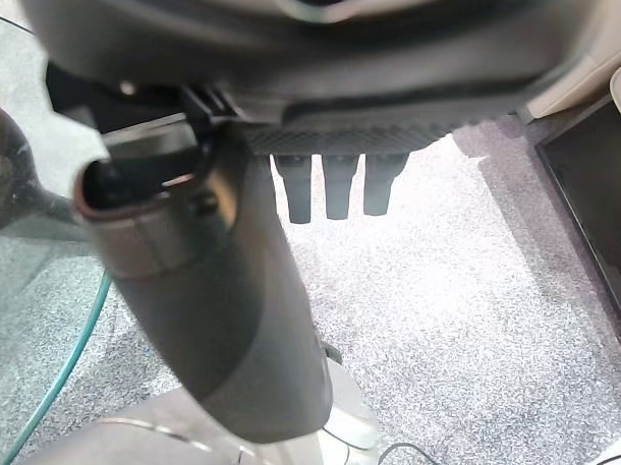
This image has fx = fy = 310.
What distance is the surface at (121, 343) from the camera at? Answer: 54.1 centimeters
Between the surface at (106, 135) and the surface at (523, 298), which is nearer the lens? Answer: the surface at (106, 135)
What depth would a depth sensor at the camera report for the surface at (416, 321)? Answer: 55.4 centimeters
